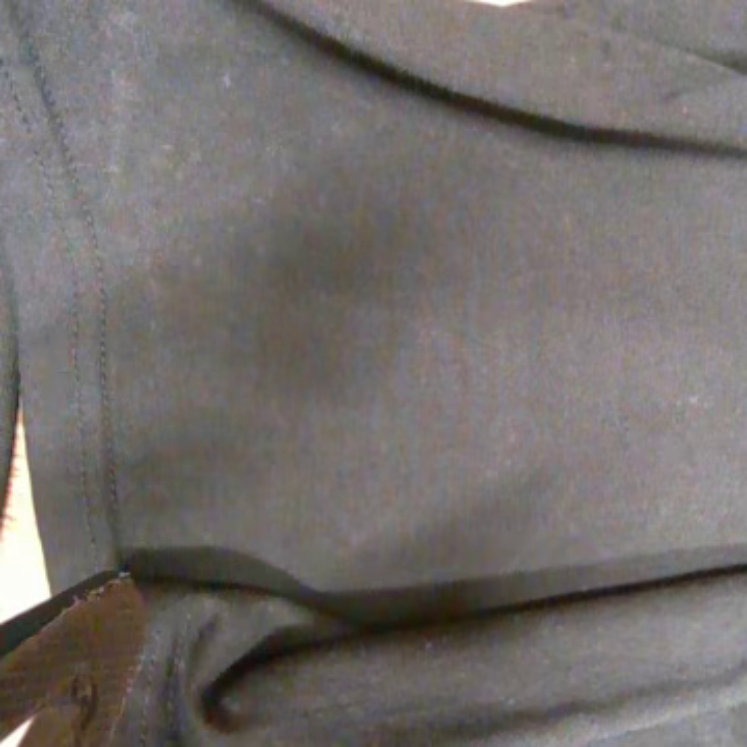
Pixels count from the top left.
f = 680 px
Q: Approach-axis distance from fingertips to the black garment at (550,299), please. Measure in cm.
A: The along-axis distance from the fingertips to the black garment at (550,299) works out to 10.3 cm.
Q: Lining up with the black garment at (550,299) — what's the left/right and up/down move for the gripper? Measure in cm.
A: Aligning the claw with the black garment at (550,299) in the gripper's frame takes 2.3 cm right and 1.0 cm up.
